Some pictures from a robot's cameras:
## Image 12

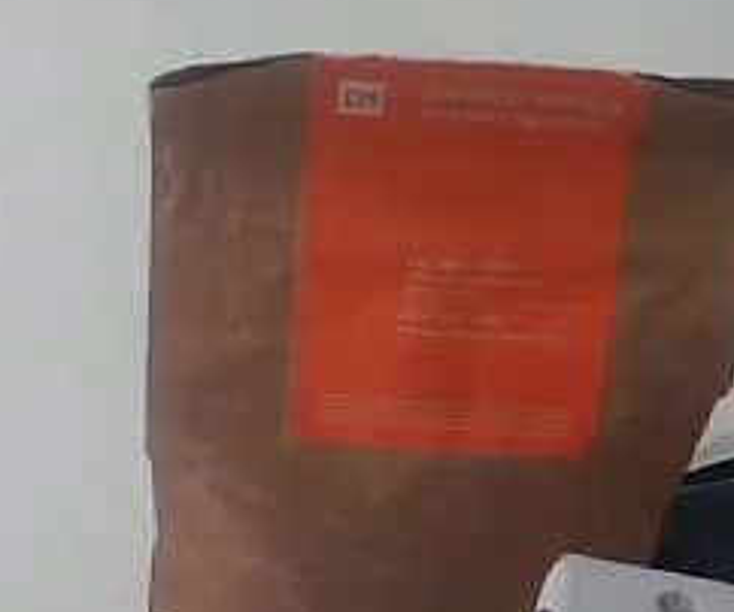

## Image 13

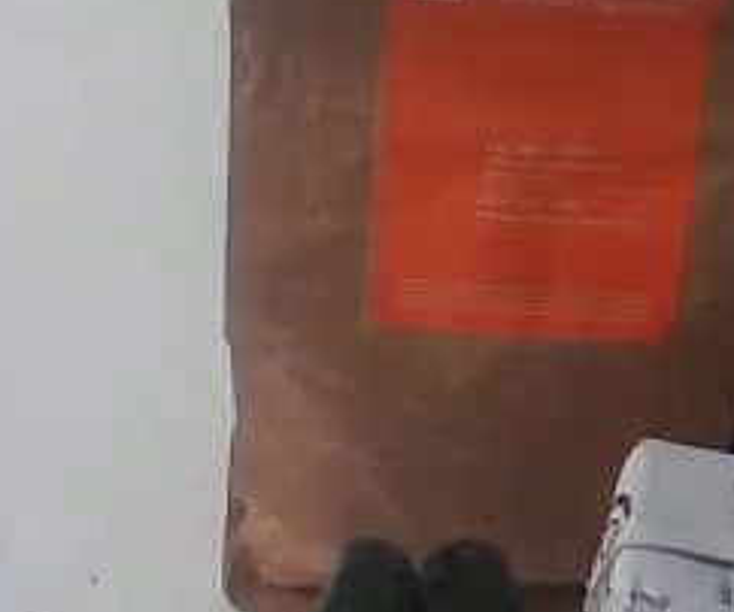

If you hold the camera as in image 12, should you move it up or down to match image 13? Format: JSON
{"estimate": "down"}
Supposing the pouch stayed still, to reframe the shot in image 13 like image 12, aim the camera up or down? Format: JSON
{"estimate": "up"}
